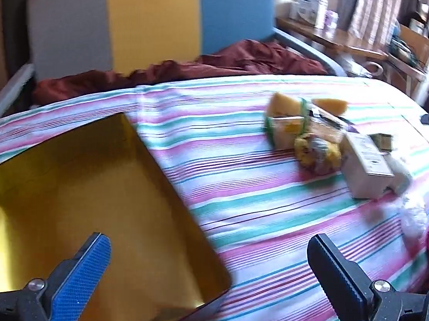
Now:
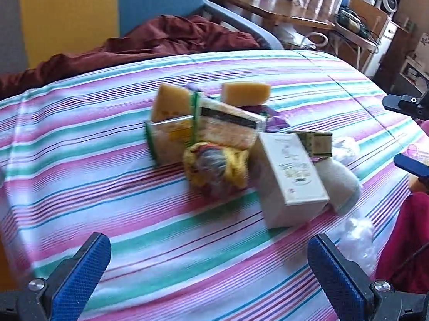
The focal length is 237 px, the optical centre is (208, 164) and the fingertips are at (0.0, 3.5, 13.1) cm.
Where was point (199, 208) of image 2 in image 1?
[307, 180]
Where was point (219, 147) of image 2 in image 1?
[321, 138]
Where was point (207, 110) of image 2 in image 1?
[312, 112]
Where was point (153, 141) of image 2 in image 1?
[273, 131]
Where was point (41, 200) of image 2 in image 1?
[180, 164]
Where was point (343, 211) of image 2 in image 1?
[402, 191]
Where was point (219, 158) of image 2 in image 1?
[323, 144]
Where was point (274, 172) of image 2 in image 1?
[358, 156]
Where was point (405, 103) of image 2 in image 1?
out of view
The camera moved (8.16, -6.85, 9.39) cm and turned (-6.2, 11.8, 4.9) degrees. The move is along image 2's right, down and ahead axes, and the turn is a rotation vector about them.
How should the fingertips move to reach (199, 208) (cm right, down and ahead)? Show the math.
Same point in image 1: (307, 180)
Lens distortion: small
Corrected for the turn = (307, 180) rotated by (6.2, -11.8, -4.9) degrees = (253, 148)
Parallax in y = 148 - 208 = -60 px
Pixels from centre = 148 - 164 = -16 px
Depth = (focal length · move down - pixels from centre · move ahead) / parallax = (237 · (-6.85) - (-16) · 9.39) / (-60) = (-1623.45 - (-150.24)) / (-60) = -1473.21 / (-60) = 24.6 cm
Right of the camera = (x - centre x) · depth / focal length = (199 - 208) · 24.6 / 237 = -0.9 cm
Down from the camera = (y - centre y) · depth / focal length = (208 - 164) · 24.6 / 237 = 4.6 cm
Offset = (right, down, depth) - fingertips = (-0.9, 4.6, 24.6) - (0.0, 3.5, 13.1) = (-0.9, 1.1, 11.5) cm
Between the fingers? no
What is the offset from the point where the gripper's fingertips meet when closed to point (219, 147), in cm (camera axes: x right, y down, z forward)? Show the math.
Same point in image 1: (321, 138)
Lens distortion: too large to triangulate
Depth ≈ 25.1 cm
Right of the camera = (x - centre x) · depth / focal length = (219 - 208) · 25.1 / 237 = 1.2 cm
Down from the camera = (y - centre y) · depth / focal length = (147 - 164) · 25.1 / 237 = -1.8 cm
Offset = (right, down, depth) - fingertips = (1.2, -1.8, 25.1) - (0.0, 3.5, 13.1) = (1.2, -5.3, 12.0) cm
Between the fingers? no
